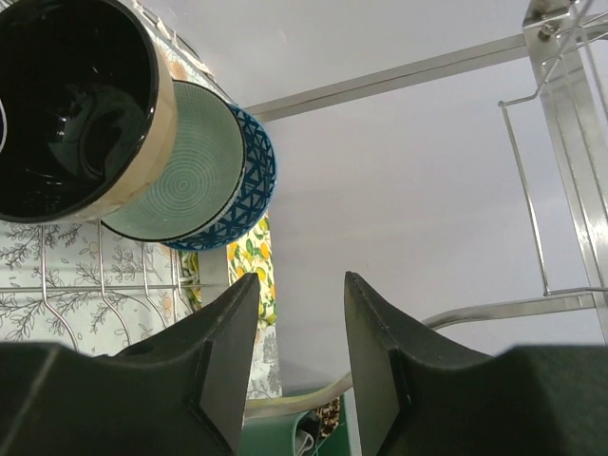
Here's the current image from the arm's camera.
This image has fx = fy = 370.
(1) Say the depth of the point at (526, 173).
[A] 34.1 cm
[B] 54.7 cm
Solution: B
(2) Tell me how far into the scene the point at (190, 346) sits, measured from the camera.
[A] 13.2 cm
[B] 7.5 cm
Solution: B
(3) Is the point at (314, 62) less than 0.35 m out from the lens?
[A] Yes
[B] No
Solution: B
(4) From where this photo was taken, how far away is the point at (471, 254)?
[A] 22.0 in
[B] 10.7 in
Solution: A
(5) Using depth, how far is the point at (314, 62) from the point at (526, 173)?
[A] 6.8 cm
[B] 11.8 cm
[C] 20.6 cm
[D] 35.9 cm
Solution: D
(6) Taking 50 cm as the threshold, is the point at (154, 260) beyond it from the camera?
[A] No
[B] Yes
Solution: A
